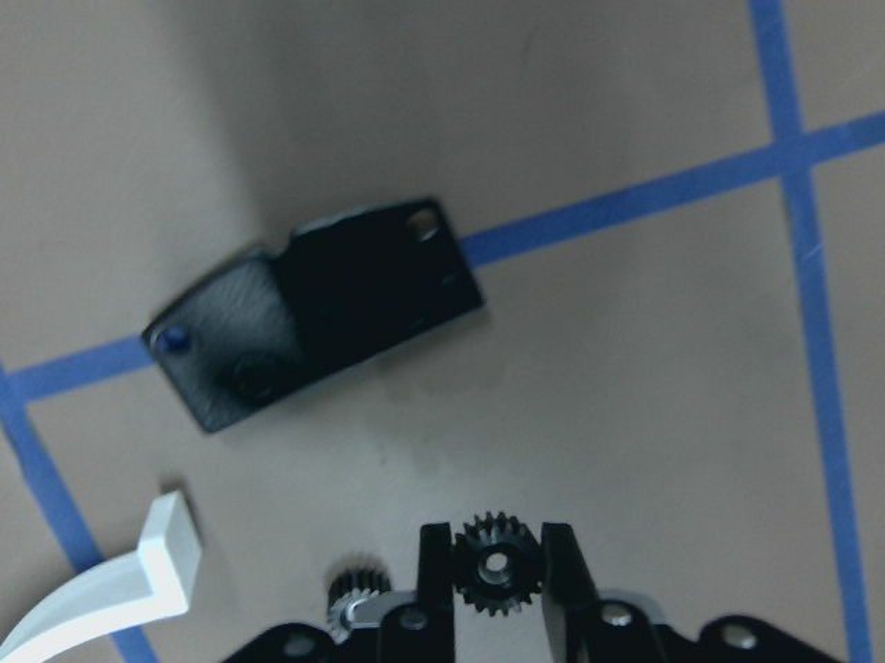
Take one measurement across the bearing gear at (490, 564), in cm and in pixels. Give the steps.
True size ≈ 1.9 cm
Edges: (454, 564), (542, 564)
Apparent size = 542 - 454 = 88 px
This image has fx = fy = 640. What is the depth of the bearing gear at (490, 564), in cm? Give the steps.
Depth = focal length · true size / apparent size = 640 · 1.9 / 88 = 13.8 cm
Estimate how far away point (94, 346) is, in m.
0.180
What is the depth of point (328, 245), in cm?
17.3
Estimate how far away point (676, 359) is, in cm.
20.5
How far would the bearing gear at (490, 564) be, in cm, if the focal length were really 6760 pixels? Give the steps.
Depth = focal length · true size / apparent size = 6760 · 1.9 / 88 = 146.0 cm
